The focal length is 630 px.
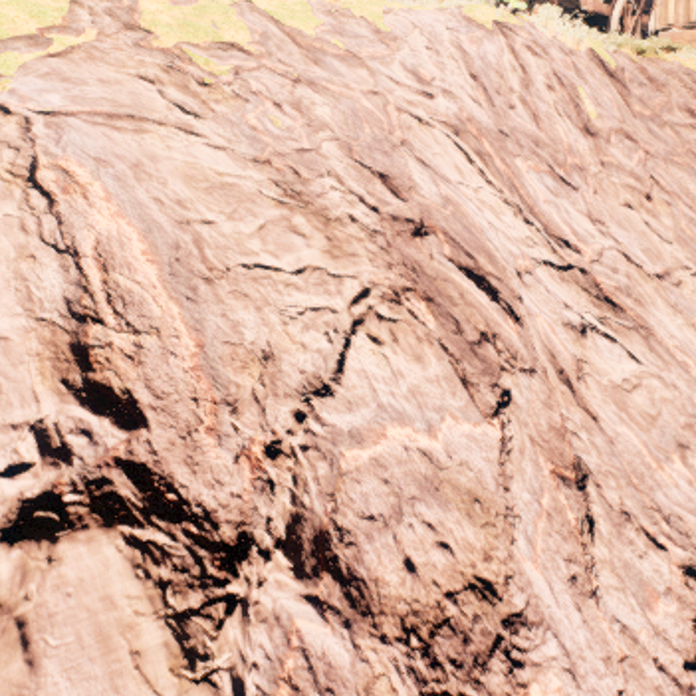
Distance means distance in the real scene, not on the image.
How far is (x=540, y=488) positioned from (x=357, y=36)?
309 centimetres

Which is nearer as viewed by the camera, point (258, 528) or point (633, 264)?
point (258, 528)

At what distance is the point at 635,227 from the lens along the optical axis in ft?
12.7

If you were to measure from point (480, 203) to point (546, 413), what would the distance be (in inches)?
53.4

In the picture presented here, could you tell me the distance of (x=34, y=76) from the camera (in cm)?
206

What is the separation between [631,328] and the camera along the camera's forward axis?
305cm

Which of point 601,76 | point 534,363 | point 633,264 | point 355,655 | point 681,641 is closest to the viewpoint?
point 355,655

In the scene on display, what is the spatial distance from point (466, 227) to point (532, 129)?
184 centimetres

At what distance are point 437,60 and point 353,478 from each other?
324 centimetres

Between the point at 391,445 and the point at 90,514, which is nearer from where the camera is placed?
the point at 90,514

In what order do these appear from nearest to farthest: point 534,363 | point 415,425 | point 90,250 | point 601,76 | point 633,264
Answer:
point 90,250 → point 415,425 → point 534,363 → point 633,264 → point 601,76

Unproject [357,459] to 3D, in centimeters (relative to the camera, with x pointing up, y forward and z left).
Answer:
(-24, 152, -3)

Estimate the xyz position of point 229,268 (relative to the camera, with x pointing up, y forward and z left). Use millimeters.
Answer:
(219, 1708, 310)

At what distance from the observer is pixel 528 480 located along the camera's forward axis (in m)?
1.81

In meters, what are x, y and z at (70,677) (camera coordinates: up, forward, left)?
(-0.48, 1.10, 0.41)

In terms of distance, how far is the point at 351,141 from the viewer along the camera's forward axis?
8.44ft

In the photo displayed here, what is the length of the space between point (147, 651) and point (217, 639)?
111 mm

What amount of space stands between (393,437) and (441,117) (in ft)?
7.99

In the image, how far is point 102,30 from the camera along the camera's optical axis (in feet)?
8.33

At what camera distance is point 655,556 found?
1.96 meters

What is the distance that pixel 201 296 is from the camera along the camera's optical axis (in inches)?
63.1

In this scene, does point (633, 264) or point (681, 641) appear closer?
point (681, 641)

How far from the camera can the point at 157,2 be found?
10.1 feet
